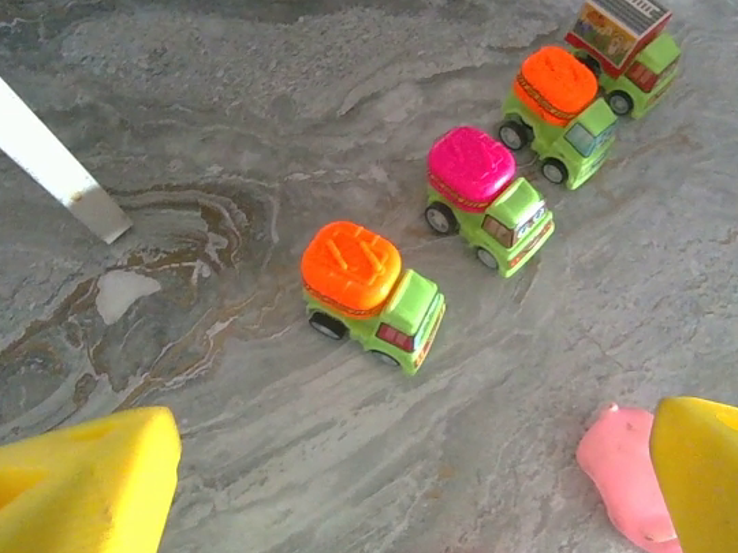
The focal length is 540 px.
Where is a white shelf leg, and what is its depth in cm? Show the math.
Pixel: (34, 141)
Edges: (12, 160), (47, 128)
Size in the image = √((47 - 12)² + (160 - 128)²) = 47 px
Real size ≈ 1.2 cm
Distance = focal length × real size / size in the image = 540 × 1.2 / 47 = 13.8 cm
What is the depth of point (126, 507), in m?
0.078
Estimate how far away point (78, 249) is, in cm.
19.5
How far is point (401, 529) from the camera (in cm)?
16.7
